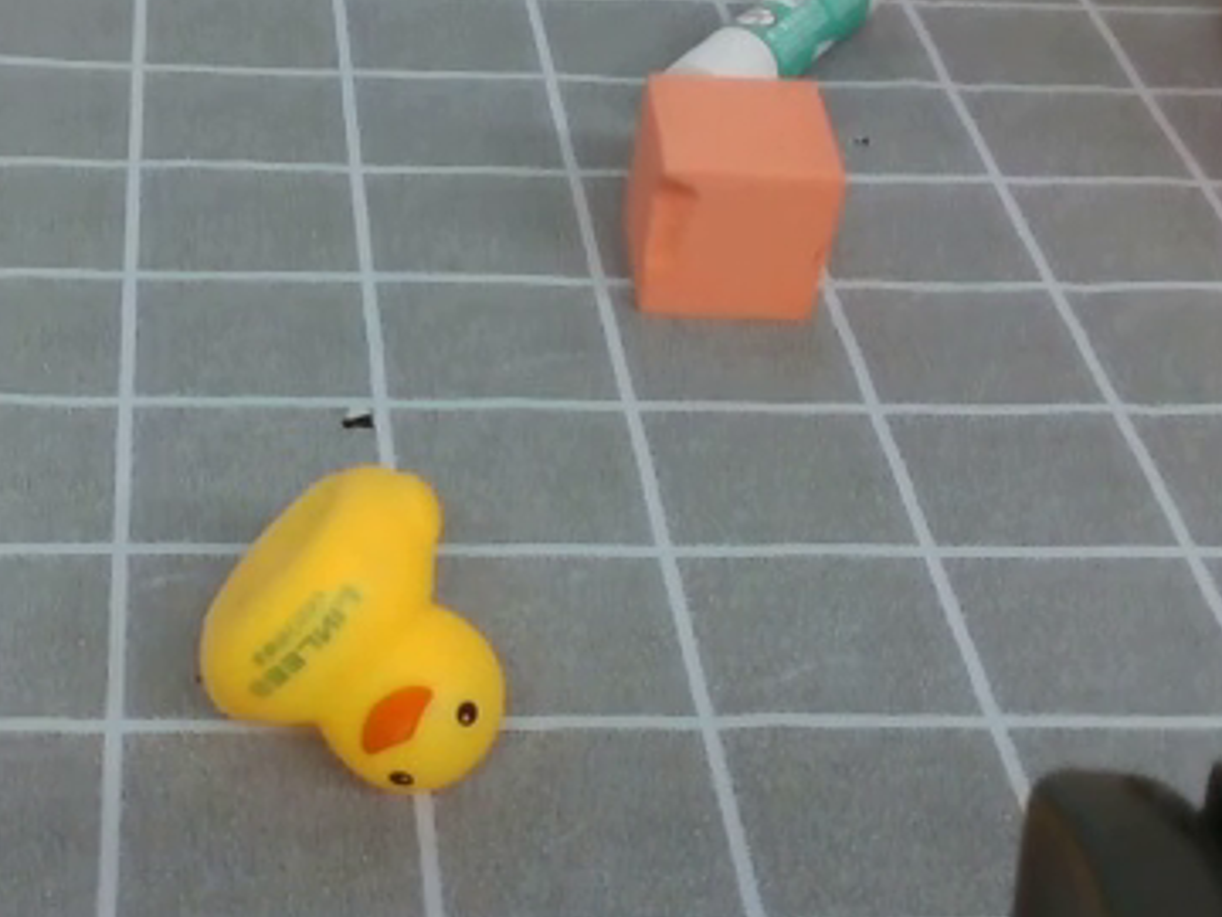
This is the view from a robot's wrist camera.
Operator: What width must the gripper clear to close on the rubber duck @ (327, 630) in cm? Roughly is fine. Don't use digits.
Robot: Four centimetres.
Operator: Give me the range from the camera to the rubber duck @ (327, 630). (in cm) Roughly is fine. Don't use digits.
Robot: Thirty centimetres.
